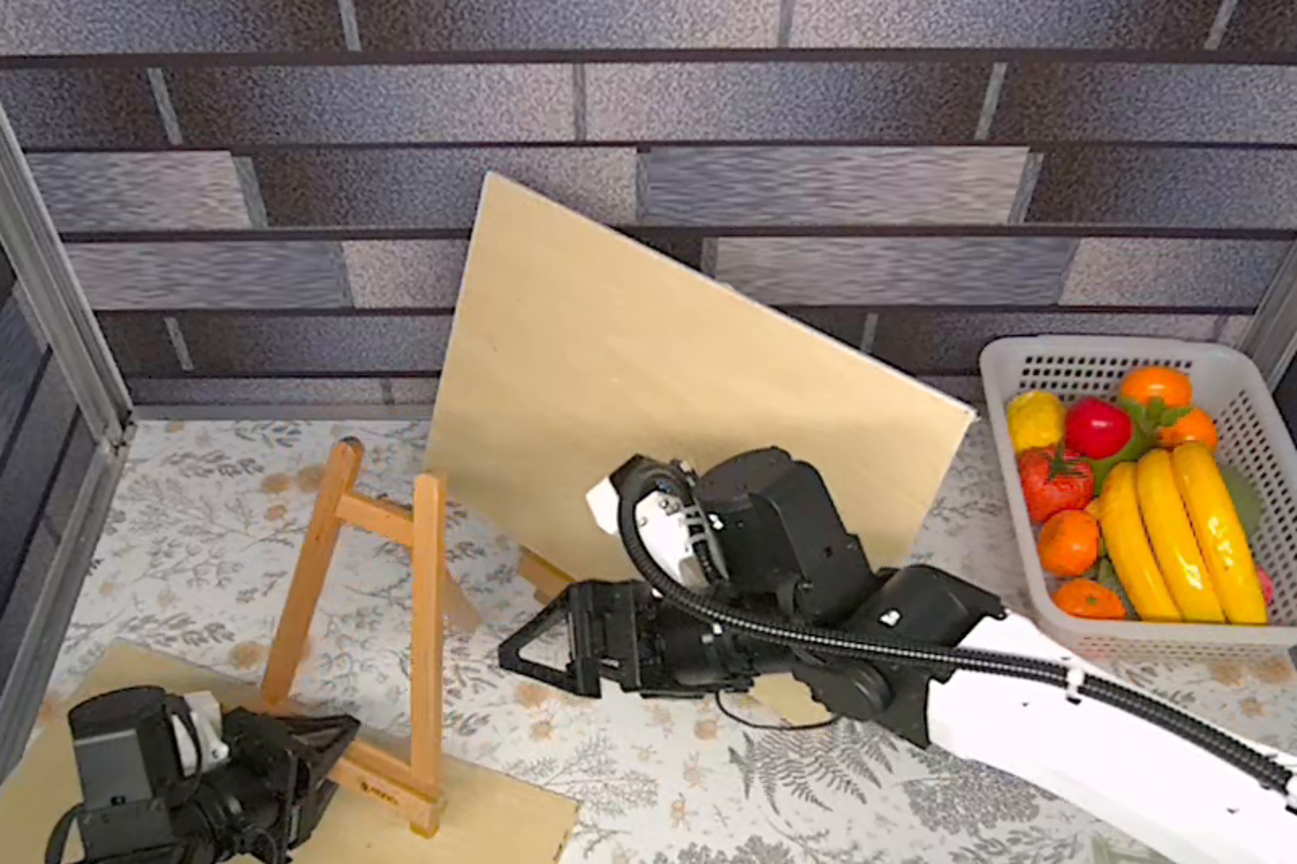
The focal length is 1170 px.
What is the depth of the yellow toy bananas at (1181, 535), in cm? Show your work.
Real span ≈ 15.5 cm
Edge pixels: (1162, 448), (1200, 622)
Span in the image = sqrt((1200 - 1162)^2 + (622 - 448)^2) = 178 px
Depth = focal length * real span / span in the image = 1170 * 15.5 / 178 = 101.9 cm
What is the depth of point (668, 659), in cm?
68.1
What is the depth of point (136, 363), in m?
1.23
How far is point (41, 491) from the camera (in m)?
1.16
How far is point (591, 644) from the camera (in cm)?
66.4
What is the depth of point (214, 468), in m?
1.19
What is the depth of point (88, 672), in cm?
103.2
